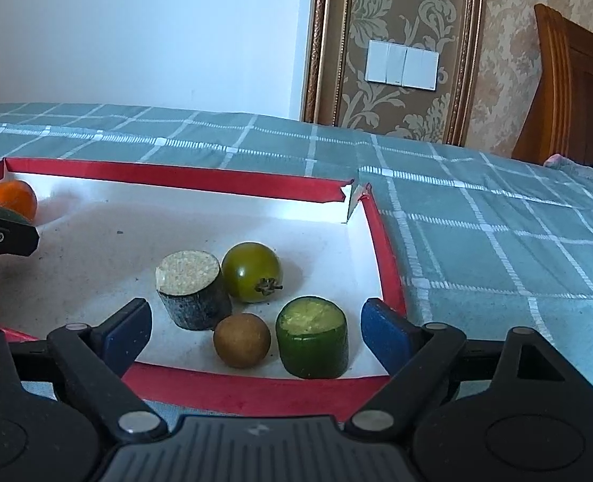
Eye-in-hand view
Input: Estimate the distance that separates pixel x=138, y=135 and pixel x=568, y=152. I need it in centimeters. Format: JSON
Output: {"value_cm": 101.0}
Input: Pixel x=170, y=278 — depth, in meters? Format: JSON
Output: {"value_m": 0.189}
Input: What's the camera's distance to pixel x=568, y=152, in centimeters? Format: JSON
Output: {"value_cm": 85.9}
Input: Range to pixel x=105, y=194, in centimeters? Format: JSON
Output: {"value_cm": 29.7}
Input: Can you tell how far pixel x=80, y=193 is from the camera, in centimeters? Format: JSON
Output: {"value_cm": 29.5}
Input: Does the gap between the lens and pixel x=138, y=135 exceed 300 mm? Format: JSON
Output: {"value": true}
